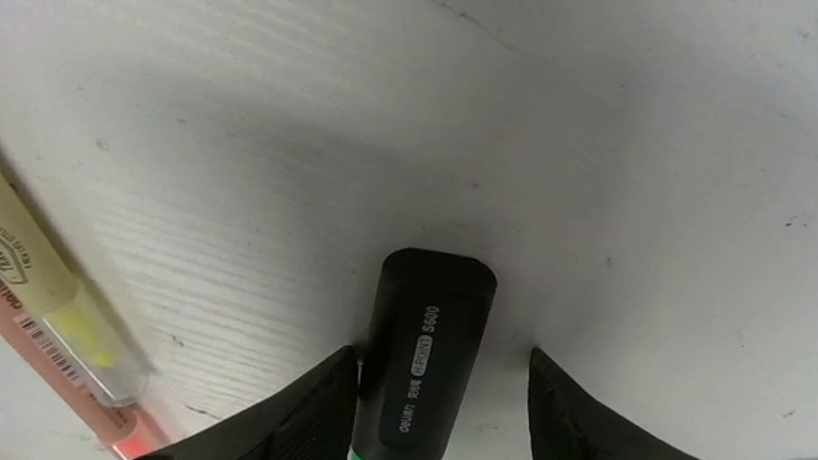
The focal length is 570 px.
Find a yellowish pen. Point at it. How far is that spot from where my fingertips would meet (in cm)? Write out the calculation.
Where the fingertips would meet: at (441, 359), depth ≈ 14.9 cm
Yellowish pen: at (50, 290), depth ≈ 12.2 cm
Ahead = object depth - fingertip depth = 12.2 - 14.9 = -2.7 cm
Right of the fingertips ≈ -8.3 cm
Down from the fingertips ≈ -1.8 cm
Straight-line distance = √(ahead² + right² + down²) = √((-2.7)² + (-8.3)² + (-1.8)²) = 8.9 cm
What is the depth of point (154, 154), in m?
0.103
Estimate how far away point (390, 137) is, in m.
0.099
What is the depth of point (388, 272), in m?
0.116
